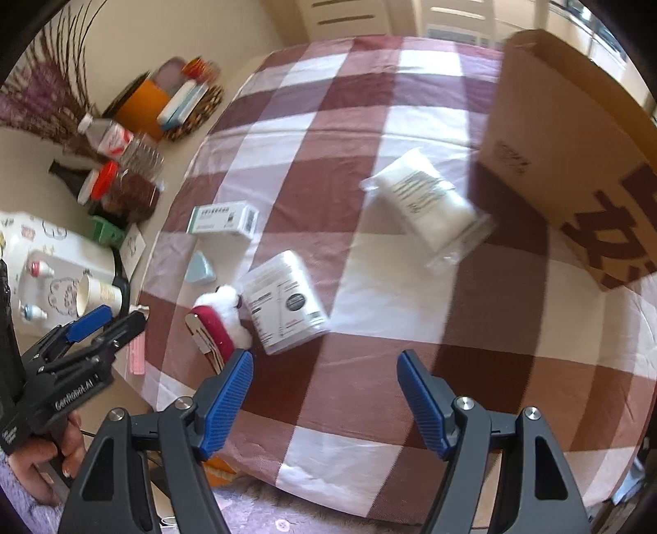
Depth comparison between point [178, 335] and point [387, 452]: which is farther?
point [178, 335]
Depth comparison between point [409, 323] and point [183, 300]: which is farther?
point [183, 300]
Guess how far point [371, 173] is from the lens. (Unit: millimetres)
260mm
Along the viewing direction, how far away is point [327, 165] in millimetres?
279mm
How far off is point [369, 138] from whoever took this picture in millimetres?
271mm
